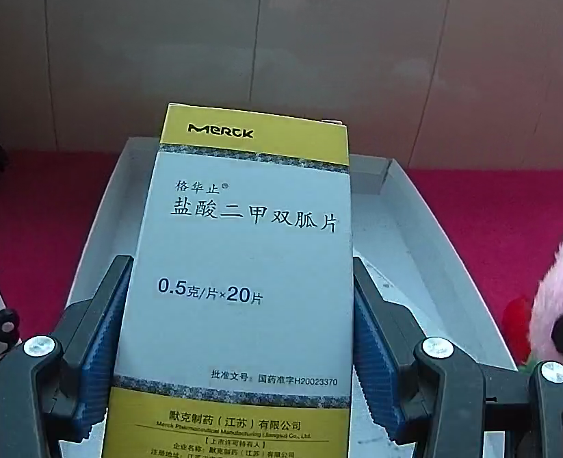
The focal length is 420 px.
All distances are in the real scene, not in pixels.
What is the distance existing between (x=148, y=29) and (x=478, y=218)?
37.7 cm

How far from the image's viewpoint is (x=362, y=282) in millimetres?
106

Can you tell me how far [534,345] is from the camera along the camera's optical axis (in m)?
0.14

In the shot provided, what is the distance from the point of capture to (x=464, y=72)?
1.361ft

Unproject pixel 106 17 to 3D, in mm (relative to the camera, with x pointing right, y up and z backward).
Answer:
(-152, 183, -311)

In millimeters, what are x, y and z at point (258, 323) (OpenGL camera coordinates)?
(-5, -22, -95)

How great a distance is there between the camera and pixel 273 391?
90mm

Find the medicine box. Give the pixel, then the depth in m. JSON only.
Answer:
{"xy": [241, 307], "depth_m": 0.096}

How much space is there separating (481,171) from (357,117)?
203 mm

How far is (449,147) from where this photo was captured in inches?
18.61

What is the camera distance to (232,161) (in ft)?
0.36

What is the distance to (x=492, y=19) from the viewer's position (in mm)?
380

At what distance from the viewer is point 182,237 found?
0.10m

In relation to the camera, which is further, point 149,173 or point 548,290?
point 149,173

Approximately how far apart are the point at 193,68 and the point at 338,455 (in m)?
0.35

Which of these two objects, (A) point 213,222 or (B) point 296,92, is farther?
(B) point 296,92

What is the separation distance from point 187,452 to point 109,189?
240 mm

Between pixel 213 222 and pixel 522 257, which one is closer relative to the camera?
pixel 213 222
